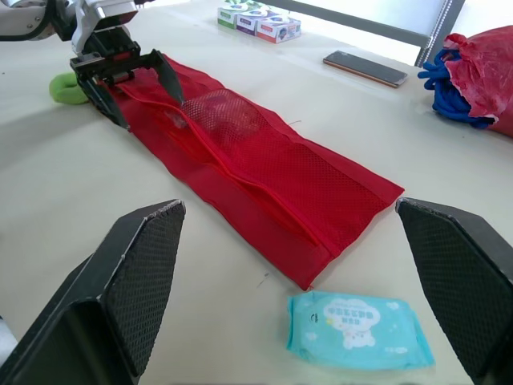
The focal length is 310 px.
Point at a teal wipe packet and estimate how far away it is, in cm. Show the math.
Location: (357, 332)
Opposite edges: (357, 368), (364, 297)
Span in pixels = √((364 − 357)² + (368 − 297)²) = 71 px
Physical span ≈ 4.8 cm
Distance from the camera = focal length × physical span / span in pixels = 310 × 4.8 / 71 = 21.0 cm
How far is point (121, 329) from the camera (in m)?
0.06
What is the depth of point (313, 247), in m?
0.28
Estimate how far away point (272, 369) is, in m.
0.21
